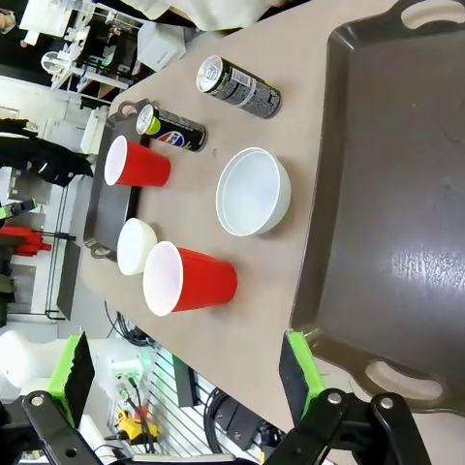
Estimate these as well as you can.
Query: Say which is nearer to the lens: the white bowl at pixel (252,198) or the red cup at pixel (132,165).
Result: white bowl
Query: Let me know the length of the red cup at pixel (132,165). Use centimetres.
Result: 12.2
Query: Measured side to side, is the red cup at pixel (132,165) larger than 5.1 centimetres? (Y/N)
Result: Y.
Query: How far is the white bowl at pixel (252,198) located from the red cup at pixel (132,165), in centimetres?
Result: 24.4
